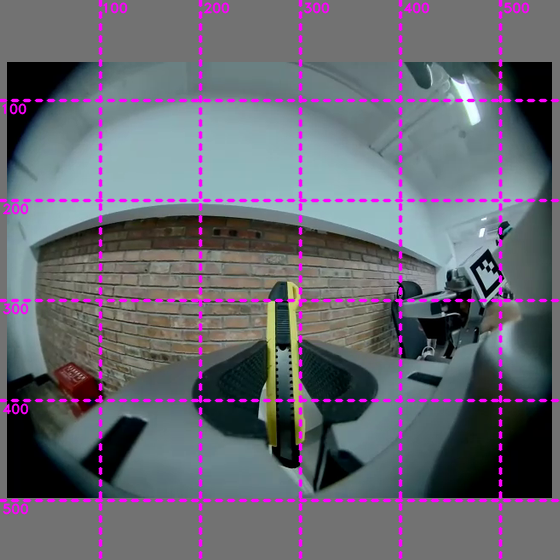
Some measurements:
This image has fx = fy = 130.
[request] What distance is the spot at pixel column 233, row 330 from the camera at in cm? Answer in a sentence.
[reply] The spot at pixel column 233, row 330 sits 50.1 cm from the camera.
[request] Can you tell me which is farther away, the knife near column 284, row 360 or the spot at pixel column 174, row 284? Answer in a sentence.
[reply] Of the knife near column 284, row 360 and the spot at pixel column 174, row 284, the camera is farther from the spot at pixel column 174, row 284.
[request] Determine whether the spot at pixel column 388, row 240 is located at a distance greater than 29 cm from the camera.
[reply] yes
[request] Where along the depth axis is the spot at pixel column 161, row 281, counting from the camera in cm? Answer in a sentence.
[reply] From where the picture was taken, the spot at pixel column 161, row 281 is about 43.0 cm away.
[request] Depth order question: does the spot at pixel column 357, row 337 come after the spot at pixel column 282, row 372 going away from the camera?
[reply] yes
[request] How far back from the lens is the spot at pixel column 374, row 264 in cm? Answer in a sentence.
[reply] From the lens, the spot at pixel column 374, row 264 is about 79.2 cm away.
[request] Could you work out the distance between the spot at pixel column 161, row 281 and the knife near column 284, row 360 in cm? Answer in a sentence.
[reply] The real-world distance between the spot at pixel column 161, row 281 and the knife near column 284, row 360 is approximately 60.6 cm.
